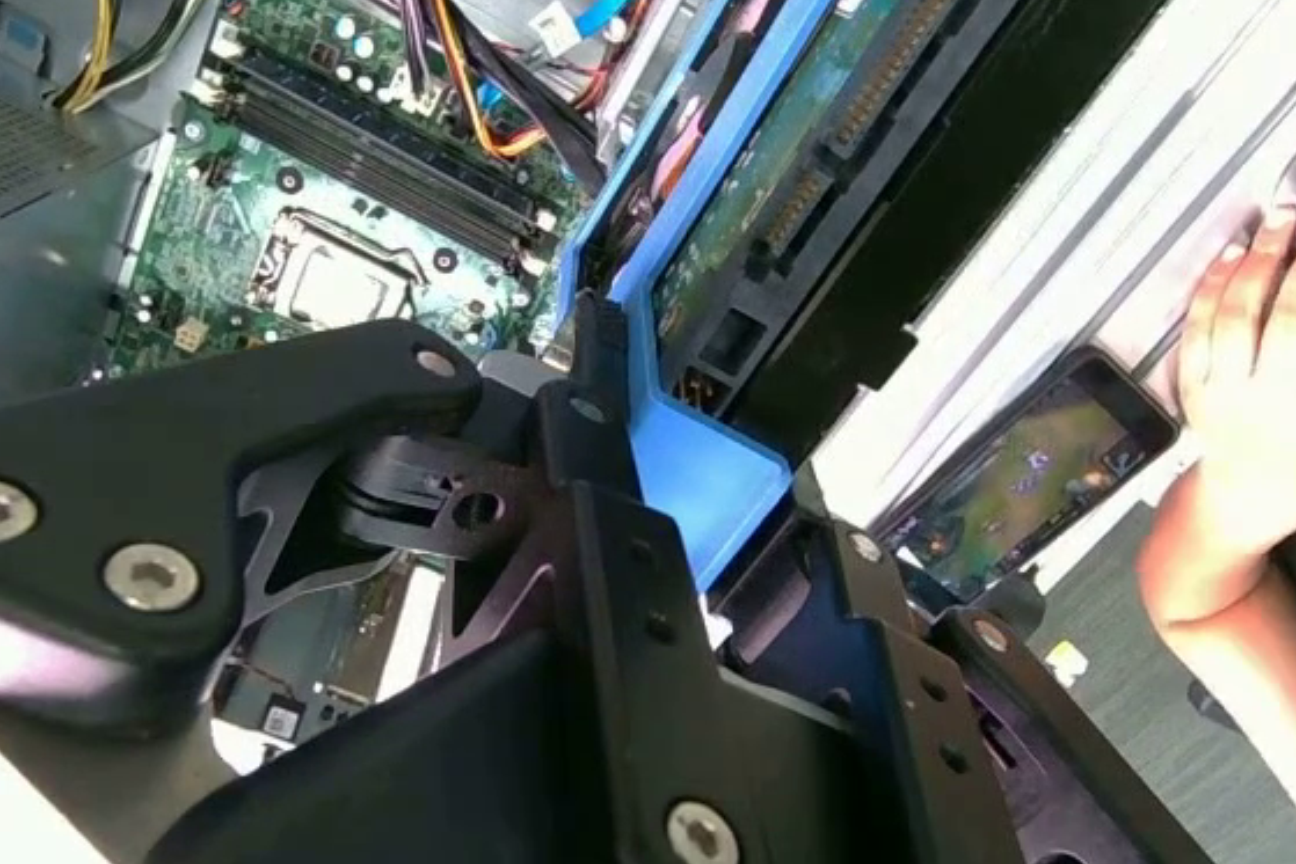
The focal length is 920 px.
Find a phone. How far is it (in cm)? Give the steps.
Location: (1083, 432)
Edges: (925, 572), (1135, 386)
Apparent span = sqrt((1135 - 925)^2 + (572 - 386)^2) = 281 px
True span: about 14.5 cm
Depth = focal length * true span / apparent span = 920 * 14.5 / 281 = 47.5 cm
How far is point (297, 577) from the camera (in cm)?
10.0
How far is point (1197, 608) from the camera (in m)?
0.568
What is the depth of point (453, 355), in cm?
11.2
